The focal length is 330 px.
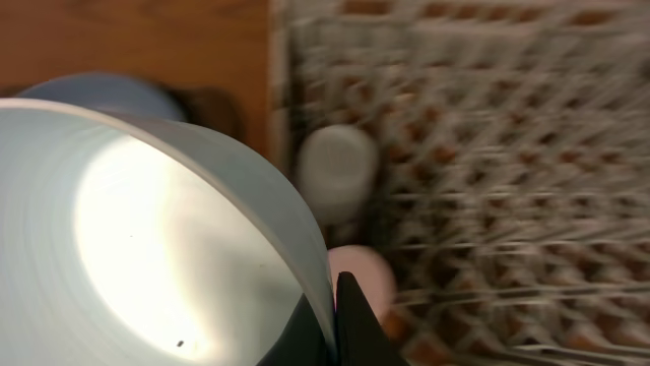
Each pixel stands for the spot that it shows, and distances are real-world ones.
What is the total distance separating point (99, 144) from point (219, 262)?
0.174 ft

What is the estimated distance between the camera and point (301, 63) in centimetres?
41.8

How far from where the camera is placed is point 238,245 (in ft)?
0.359

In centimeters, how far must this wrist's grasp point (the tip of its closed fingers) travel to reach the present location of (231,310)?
4.0

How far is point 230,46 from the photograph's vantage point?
0.442 metres

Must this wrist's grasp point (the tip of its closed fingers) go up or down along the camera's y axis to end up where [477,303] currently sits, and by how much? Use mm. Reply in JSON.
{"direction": "down", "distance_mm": 86}

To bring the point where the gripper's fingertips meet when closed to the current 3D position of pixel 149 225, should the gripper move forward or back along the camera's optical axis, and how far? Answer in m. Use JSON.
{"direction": "forward", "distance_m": 0.019}

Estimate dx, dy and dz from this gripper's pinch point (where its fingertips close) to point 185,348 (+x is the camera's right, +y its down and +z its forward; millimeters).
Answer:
(-49, 26, 24)

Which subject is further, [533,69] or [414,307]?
[533,69]

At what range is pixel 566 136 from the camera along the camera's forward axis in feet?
1.297

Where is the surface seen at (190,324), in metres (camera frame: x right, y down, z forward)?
(-0.048, 0.052, 0.119)

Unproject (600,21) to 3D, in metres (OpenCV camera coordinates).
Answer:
(0.348, -0.199, 0.408)

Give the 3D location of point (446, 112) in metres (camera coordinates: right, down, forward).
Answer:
(0.154, -0.085, 0.406)

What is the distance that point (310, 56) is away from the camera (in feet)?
1.387

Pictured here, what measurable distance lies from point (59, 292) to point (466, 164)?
38.0cm

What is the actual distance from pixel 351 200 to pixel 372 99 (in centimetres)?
18.1

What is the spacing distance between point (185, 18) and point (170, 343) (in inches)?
18.03

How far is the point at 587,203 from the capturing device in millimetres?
367

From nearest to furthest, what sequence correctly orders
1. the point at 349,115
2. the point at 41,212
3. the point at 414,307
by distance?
1. the point at 41,212
2. the point at 414,307
3. the point at 349,115

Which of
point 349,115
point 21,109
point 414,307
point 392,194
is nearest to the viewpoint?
point 21,109

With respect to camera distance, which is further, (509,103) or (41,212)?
(509,103)

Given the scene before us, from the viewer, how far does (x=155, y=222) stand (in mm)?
114

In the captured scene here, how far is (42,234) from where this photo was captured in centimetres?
10.2

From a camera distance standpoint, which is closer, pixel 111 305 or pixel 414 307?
pixel 111 305

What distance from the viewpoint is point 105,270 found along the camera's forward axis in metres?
0.115

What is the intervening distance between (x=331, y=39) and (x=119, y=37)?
0.280 m
